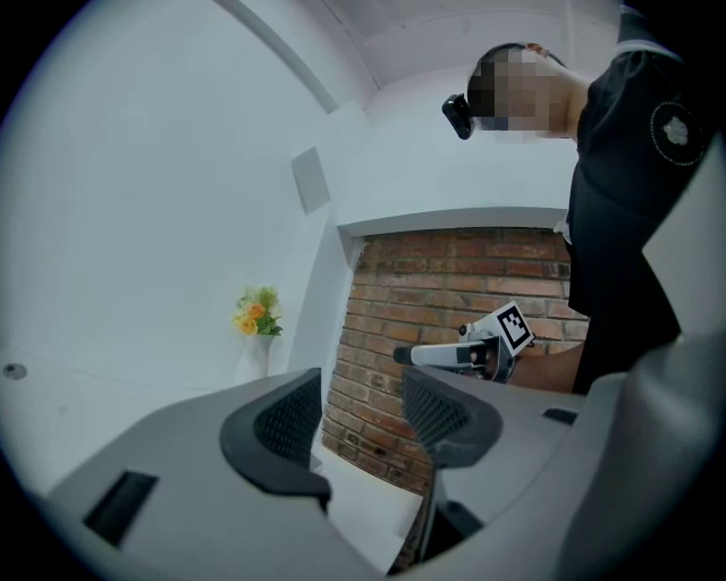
What is the depth value of the spot at pixel [385, 388]? -> Around 493 millimetres.
What is the depth value of the spot at pixel [418, 198]? -> Around 466 millimetres.
What is the depth value of the spot at pixel [340, 286]? -> Around 645 millimetres.
What is the depth value of the spot at pixel [342, 313]? -> Around 643 millimetres.
